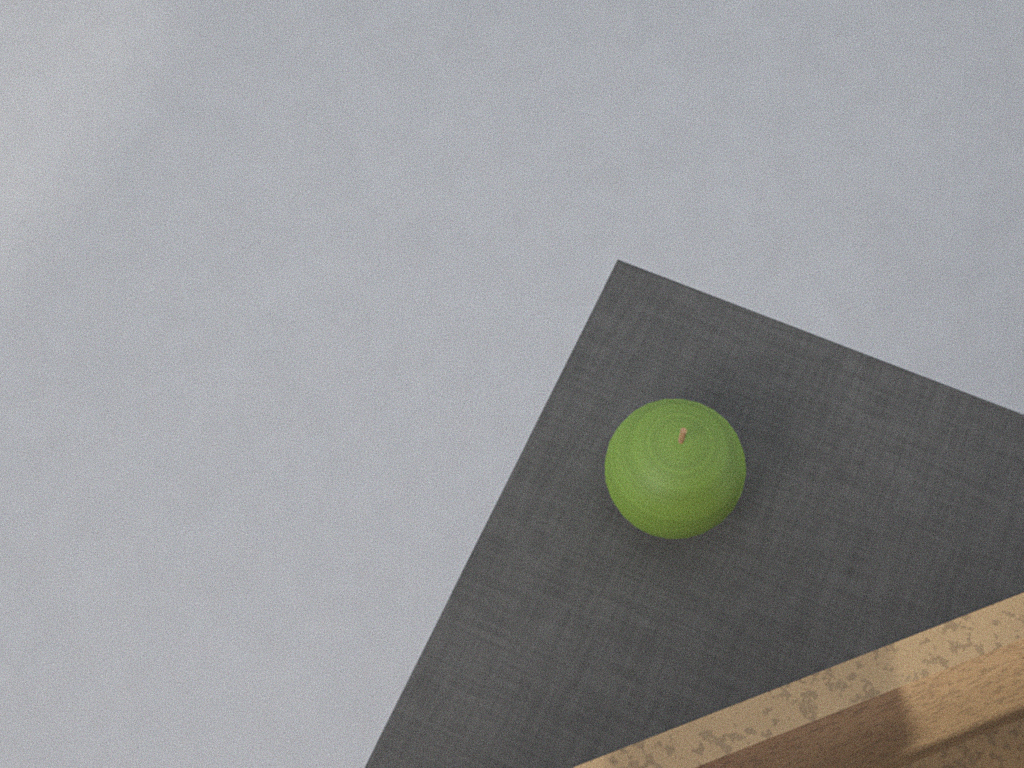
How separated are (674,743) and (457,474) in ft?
3.251

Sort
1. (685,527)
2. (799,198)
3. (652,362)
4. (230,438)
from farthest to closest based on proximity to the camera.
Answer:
(799,198)
(230,438)
(652,362)
(685,527)

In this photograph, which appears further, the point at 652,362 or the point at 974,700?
the point at 652,362

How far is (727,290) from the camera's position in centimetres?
154.5

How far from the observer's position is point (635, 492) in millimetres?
644

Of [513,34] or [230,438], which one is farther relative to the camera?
[513,34]

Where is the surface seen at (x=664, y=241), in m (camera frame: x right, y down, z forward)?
(0.154, -0.144, 1.571)

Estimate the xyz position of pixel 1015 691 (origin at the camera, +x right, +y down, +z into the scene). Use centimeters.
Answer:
(18.5, 11.3, 57.0)

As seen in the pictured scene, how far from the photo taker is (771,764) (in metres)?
0.510

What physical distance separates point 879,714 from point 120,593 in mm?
1016

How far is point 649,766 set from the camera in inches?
18.29

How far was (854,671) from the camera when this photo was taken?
1.568 ft

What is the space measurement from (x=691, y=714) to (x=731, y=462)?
0.106 m

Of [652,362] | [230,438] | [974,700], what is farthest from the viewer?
[230,438]

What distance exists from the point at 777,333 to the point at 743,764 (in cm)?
28.2

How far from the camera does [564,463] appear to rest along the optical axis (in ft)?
2.285

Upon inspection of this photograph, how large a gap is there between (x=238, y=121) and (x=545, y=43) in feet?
1.122

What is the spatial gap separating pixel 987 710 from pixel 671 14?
1240 millimetres

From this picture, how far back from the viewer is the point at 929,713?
54.0 cm

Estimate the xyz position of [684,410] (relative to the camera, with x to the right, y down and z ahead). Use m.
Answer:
(0.072, 0.011, 0.651)

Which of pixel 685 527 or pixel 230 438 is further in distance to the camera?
pixel 230 438

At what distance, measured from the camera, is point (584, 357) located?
0.721m

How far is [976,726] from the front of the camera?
2.003 feet
